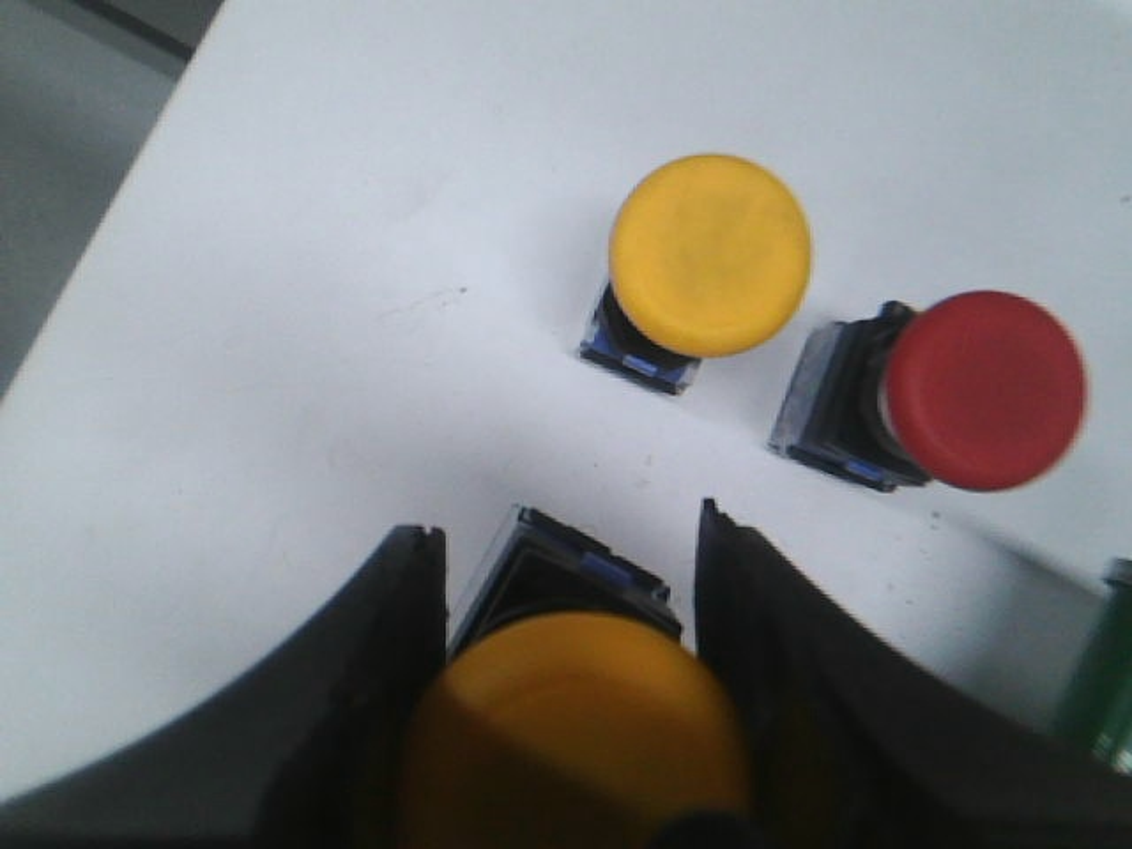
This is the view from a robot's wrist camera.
1. In terms of width, is the yellow button near (x=710, y=243) smaller than 0.02 m? True or false?
False.
2. Toward the red button near (x=984, y=379): must the yellow button near (x=710, y=243) shift left or right in the frame?
Right.
3. Is the red button near (x=984, y=379) narrow enough for gripper fingers that max out at 0.027 m? True or false?
False.
4. To land on the red button near (x=984, y=379), should the yellow button near (x=710, y=243) move up or down on screen?
Down.
